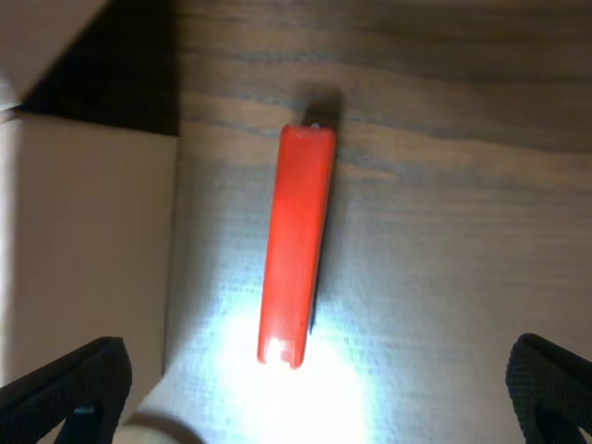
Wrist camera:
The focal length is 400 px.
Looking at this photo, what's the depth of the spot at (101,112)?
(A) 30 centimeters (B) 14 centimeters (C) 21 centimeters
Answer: (C)
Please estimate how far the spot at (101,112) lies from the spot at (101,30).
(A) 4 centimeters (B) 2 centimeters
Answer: (A)
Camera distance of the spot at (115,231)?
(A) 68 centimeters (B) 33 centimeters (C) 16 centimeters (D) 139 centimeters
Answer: (C)
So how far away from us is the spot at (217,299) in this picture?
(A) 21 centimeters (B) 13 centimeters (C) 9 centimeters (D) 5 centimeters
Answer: (A)
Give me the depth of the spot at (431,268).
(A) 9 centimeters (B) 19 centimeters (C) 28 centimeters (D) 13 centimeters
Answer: (B)
